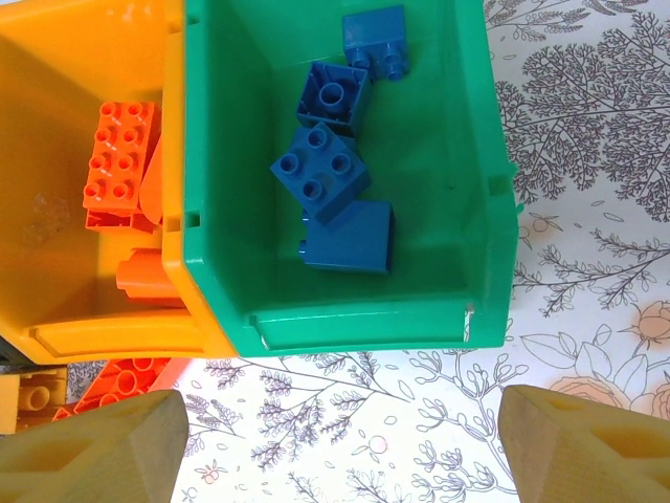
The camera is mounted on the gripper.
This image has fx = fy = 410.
Give the depth of the green bin at (x=241, y=210) relative to the camera. Answer in a sentence.
Answer: In this image, the depth of the green bin at (x=241, y=210) is roughly 18.3 centimetres.
At which pixel can you see an orange-yellow bin, and how far away, in cm?
Answer: (x=63, y=135), 23.5 centimetres
How far into the scene is the point at (x=96, y=71), counting from the camera? Answer in a sentence.
Answer: The distance between the lens and the point at (x=96, y=71) is 23.5 centimetres.
